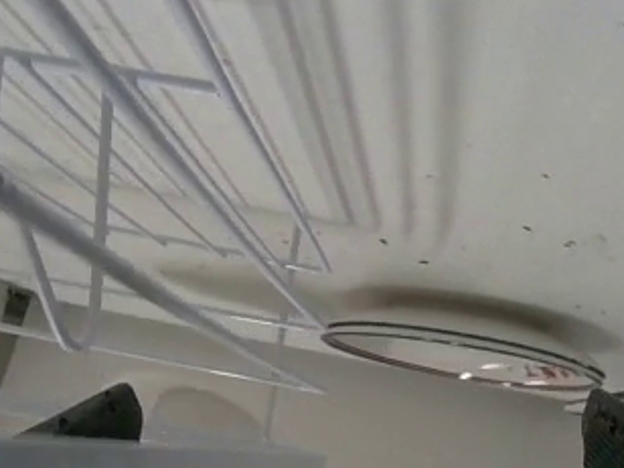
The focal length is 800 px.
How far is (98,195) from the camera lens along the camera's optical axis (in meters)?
0.369

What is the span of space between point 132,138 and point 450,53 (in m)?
0.157

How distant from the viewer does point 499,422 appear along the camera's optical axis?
3.391ft

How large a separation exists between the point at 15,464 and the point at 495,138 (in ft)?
0.594

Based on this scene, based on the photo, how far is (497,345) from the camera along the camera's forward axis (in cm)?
46.3

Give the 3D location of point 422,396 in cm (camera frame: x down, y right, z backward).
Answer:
(21.8, 14.9, -104.5)

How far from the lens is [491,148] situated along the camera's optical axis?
0.252 m

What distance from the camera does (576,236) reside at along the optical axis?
0.318 metres

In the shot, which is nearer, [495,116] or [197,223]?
[495,116]

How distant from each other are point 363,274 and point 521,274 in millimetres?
111

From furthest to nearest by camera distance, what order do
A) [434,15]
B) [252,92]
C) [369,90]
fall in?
[252,92] → [369,90] → [434,15]

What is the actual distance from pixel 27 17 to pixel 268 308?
18.49 inches

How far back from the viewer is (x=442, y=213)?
33.0 centimetres

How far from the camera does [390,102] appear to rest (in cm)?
23.6

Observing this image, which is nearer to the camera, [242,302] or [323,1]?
[323,1]

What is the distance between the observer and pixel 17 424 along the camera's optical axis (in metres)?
1.054

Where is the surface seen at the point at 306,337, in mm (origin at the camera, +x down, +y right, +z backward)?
(115, -4, -876)

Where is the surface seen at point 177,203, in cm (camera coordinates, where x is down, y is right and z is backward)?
(-1.4, -6.4, -39.6)

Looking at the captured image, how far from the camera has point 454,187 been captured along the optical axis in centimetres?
29.3

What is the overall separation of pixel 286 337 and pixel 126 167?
1.934 ft

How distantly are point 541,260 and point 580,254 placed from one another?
27 mm

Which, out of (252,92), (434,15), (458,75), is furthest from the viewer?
(252,92)

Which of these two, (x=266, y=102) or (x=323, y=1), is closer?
(x=323, y=1)
